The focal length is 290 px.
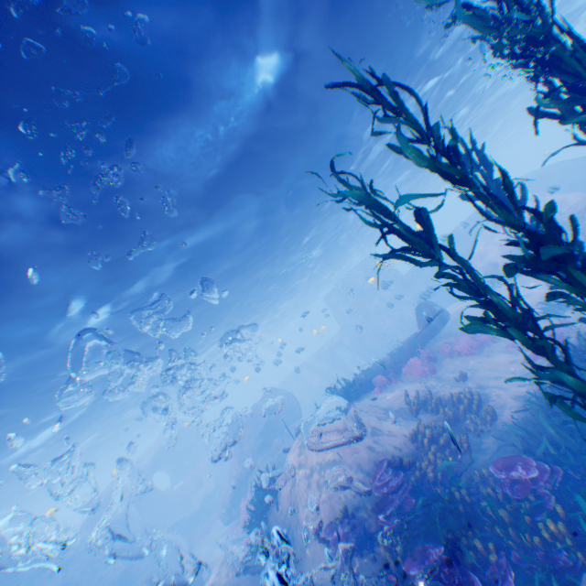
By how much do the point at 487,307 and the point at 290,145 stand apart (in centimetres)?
1024

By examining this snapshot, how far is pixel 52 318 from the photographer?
10.7 m

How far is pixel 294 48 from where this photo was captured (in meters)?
8.17

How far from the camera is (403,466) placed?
883cm

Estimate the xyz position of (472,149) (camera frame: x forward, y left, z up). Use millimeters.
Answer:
(5516, -3370, 2697)

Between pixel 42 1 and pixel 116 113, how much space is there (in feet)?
6.78

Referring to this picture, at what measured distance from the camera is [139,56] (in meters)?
5.98

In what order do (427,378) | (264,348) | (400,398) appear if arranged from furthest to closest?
(264,348)
(427,378)
(400,398)

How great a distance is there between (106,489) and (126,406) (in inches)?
270

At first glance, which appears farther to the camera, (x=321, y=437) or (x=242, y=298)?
(x=242, y=298)

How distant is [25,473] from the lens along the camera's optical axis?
2359cm

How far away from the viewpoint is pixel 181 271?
1398cm

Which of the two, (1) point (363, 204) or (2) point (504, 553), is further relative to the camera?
(2) point (504, 553)

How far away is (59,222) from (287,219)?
11.1m

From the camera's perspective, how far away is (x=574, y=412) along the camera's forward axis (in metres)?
3.59

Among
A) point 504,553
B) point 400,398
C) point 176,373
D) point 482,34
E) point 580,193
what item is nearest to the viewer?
point 482,34

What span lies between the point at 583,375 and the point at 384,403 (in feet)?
21.6

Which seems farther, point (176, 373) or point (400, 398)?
point (176, 373)

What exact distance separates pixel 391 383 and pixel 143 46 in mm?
15260

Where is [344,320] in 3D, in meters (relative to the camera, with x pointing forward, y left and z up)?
(38.81, -6.85, -3.70)

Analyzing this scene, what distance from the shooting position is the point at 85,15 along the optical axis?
501 cm

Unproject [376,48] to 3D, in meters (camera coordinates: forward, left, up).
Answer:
(10.36, -2.96, 8.63)

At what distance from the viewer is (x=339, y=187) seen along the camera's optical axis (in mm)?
18156
